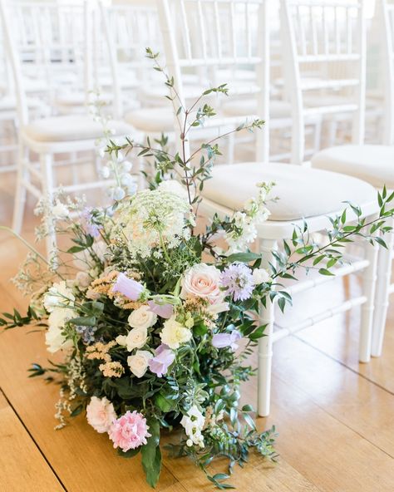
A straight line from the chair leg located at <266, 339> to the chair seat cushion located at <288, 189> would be 0.3 m long.
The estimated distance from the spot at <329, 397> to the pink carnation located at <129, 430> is 0.5 m.
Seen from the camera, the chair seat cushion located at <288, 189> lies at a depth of 1.8 m.
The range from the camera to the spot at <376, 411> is 1.9 m.
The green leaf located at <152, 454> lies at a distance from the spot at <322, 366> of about 0.6 m.
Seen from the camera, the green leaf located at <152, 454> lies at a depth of 1.6 m.
